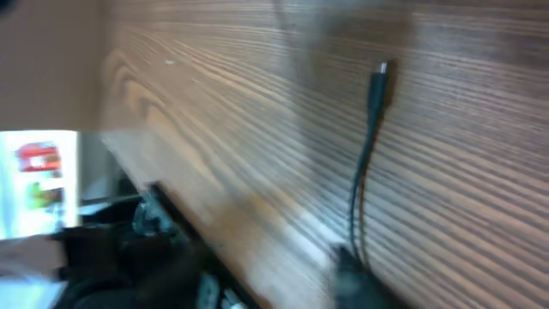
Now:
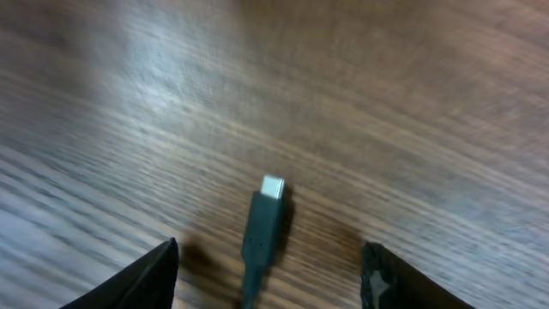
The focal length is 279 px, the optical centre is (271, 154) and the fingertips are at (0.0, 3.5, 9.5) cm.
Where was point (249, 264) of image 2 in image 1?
[368, 109]
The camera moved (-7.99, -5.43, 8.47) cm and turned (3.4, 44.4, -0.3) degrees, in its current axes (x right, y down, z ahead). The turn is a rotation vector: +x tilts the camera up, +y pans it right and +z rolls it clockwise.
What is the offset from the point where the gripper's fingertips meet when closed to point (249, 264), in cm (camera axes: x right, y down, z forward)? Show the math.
Match in image 1: (368, 109)
Lens distortion: small
Corrected for the turn = (368, 109) rotated by (-3.4, -44.4, 0.3) degrees = (140, 125)
Parallax in y = 125 - 264 = -139 px
Pixels from centre = 125 - 154 = -29 px
Depth = (focal length · move down - pixels from centre · move ahead) / parallax = (279 · (-5.43) - (-29) · 8.47) / (-139) = (-1514.97 - (-245.63)) / (-139) = -1269.34 / (-139) = 9.1 cm
Right of the camera = (x - centre x) · depth / focal length = (249 - 271) · 9.1 / 279 = -0.7 cm
Down from the camera = (y - centre y) · depth / focal length = (264 - 154) · 9.1 / 279 = 3.6 cm
Offset = (right, down, depth) - fingertips = (-0.7, 3.6, 9.1) - (0.0, 3.5, 9.5) = (-0.7, 0.1, -0.4) cm
Between the fingers? yes
